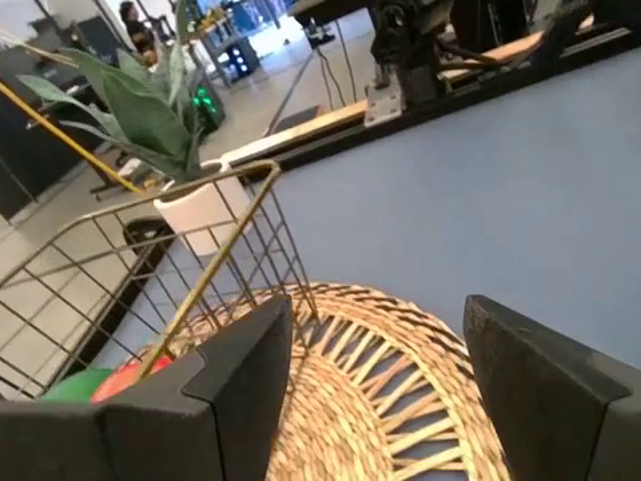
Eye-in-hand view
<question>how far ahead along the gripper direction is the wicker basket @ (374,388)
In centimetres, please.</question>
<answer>11.5 cm</answer>
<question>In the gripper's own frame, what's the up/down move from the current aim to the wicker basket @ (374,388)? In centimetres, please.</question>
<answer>down by 11.2 cm</answer>
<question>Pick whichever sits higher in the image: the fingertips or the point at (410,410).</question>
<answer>the fingertips</answer>
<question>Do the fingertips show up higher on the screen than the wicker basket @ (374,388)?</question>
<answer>yes</answer>
